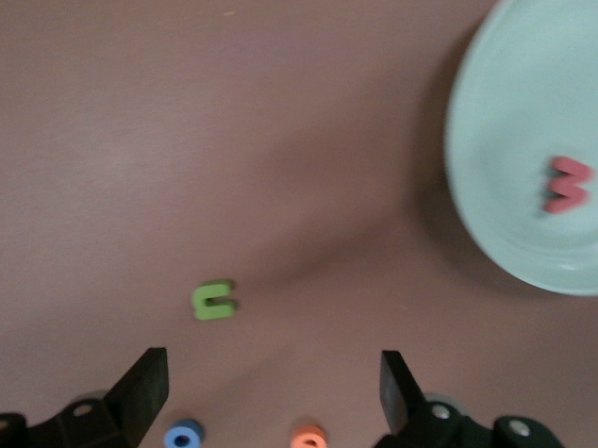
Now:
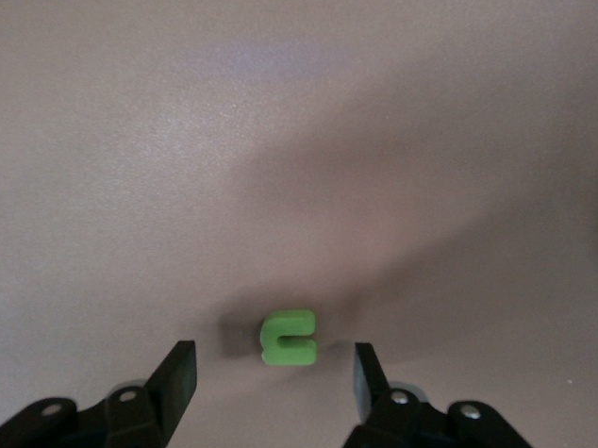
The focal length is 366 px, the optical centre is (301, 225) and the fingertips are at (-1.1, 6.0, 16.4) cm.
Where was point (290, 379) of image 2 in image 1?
[216, 328]
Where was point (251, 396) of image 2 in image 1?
[190, 344]
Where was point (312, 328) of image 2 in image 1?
[228, 291]
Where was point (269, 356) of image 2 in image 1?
[199, 314]
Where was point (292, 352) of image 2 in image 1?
[215, 309]
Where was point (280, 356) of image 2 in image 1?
[207, 313]
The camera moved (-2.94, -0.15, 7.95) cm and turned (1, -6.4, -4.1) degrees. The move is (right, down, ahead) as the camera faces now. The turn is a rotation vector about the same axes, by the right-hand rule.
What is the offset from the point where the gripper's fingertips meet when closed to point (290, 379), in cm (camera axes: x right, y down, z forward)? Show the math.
Same point in image 1: (216, 328)
Lens distortion: small
Corrected for the turn = (216, 328) rotated by (-1, 6.4, 4.1) degrees = (251, 328)
Shift in y = 328 - 379 = -51 px
Pixels from centre = 328 - 225 = 103 px
Depth = (focal length * move down - pixels from centre * move ahead) / shift = (366 * (-0.15) - 103 * 7.95) / (-51) = (-54.9 - 818.85) / (-51) = -873.75 / (-51) = 17.1 cm
Right of the camera = (x - centre x) * depth / focal length = (290 - 301) * 17.1 / 366 = -0.5 cm
Down from the camera = (y - centre y) * depth / focal length = (379 - 225) * 17.1 / 366 = 7.2 cm
Offset = (right, down, depth) - fingertips = (-0.5, 7.2, 17.1) - (-1.1, 6.0, 16.4) = (0.6, 1.2, 0.7) cm
If I closed now, would that point be between the fingertips? maybe
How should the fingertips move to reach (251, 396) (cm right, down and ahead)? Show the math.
Same point in image 1: (190, 344)
Lens distortion: small
Corrected for the turn = (190, 344) rotated by (-1, 6.4, 4.1) degrees = (225, 341)
Shift in y = 341 - 396 = -55 px
Pixels from centre = 341 - 225 = 116 px
Depth = (focal length * move down - pixels from centre * move ahead) / shift = (366 * (-0.15) - 116 * 7.95) / (-55) = (-54.9 - 922.2) / (-55) = -977.1 / (-55) = 17.8 cm
Right of the camera = (x - centre x) * depth / focal length = (251 - 301) * 17.8 / 366 = -2.4 cm
Down from the camera = (y - centre y) * depth / focal length = (396 - 225) * 17.8 / 366 = 8.3 cm
Offset = (right, down, depth) - fingertips = (-2.4, 8.3, 17.8) - (-1.1, 6.0, 16.4) = (-1.3, 2.3, 1.4) cm
If I closed now, would that point be between the fingertips? no
